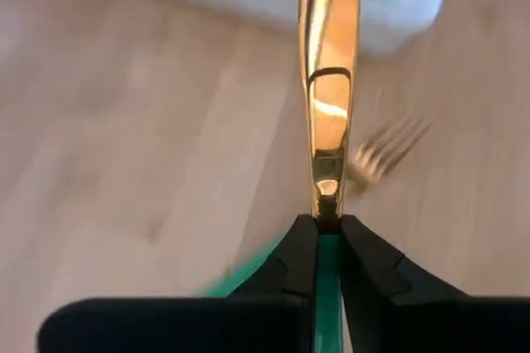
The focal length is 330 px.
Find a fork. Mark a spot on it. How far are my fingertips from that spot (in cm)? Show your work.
Where the fingertips would meet: at (331, 232), depth: about 11.0 cm
Fork: at (391, 142), depth: about 21.9 cm
Ahead = object depth - fingertip depth = 21.9 - 11.0 = 10.9 cm
Right of the fingertips: about 5.1 cm
Down from the fingertips: about -4.1 cm
Total distance = sqrt(ahead^2 + right^2 + down^2) = sqrt(10.9^2 + 5.1^2 + (-4.1)^2) = 12.7 cm
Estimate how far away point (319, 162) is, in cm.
8.6
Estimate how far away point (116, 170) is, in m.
0.199
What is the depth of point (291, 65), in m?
0.228
